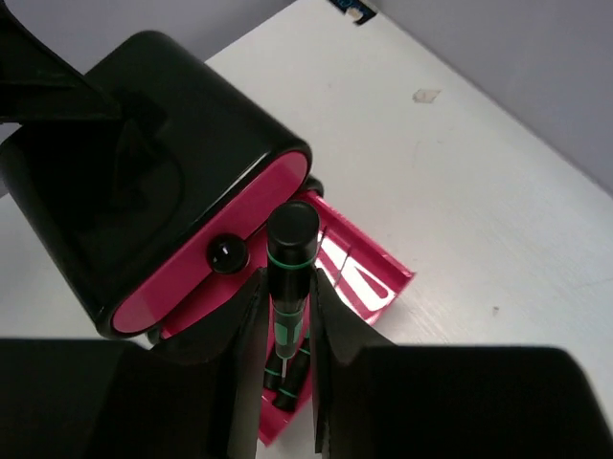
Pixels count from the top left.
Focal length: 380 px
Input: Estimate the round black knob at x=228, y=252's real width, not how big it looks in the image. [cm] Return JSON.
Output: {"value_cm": 2.8}
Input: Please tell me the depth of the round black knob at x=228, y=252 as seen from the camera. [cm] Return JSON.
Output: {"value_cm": 26.0}
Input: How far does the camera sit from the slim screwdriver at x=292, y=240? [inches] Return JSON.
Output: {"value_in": 4.5}
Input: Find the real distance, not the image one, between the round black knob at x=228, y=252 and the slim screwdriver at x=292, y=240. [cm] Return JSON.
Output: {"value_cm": 15.5}
